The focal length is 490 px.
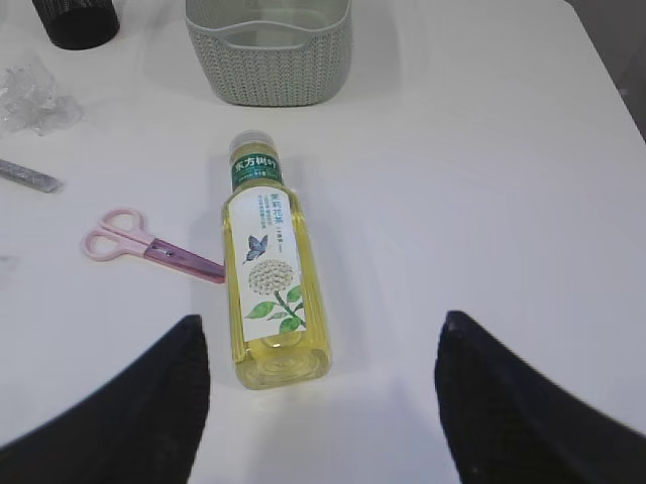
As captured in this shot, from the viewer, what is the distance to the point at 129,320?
1.189 ft

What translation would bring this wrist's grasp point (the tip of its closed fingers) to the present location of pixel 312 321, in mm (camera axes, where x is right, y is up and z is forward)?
(-6, -34, 178)

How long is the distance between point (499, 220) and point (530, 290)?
0.068 m

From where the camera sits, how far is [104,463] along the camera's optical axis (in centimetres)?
6.5

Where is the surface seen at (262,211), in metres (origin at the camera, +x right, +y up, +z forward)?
(-0.043, 0.009, 0.344)

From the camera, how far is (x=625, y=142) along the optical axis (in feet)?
1.555

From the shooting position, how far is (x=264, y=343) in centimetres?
28.7

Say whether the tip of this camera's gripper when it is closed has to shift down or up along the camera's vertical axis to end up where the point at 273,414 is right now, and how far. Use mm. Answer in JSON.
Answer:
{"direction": "down", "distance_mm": 99}

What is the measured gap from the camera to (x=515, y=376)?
87mm

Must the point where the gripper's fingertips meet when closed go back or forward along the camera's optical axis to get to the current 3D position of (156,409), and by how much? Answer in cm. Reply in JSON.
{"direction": "back", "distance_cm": 3.5}

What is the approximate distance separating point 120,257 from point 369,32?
14.91 inches

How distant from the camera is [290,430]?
318 mm

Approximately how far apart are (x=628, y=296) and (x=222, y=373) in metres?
0.304

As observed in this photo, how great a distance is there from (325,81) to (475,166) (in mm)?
165

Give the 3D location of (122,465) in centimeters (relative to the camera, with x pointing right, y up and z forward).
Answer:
(-2.9, -3.4, 7.1)

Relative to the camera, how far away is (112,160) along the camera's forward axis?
45.9 cm

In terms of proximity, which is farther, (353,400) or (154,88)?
(154,88)

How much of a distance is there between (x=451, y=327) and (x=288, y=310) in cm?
19.8

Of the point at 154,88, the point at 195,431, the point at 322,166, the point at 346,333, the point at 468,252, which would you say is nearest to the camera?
the point at 195,431

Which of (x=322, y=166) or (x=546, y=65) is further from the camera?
(x=546, y=65)

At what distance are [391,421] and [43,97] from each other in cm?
46.0

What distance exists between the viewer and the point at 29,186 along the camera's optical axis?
43.5 cm

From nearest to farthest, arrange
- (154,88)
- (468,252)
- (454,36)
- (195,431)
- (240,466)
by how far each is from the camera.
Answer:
(195,431) < (240,466) < (468,252) < (154,88) < (454,36)

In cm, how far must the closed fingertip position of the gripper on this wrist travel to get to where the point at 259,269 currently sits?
19.9

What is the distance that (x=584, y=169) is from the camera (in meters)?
0.454

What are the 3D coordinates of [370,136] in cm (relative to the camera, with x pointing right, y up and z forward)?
(4.4, 8.4, 47.9)

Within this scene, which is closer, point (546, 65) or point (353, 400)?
point (353, 400)
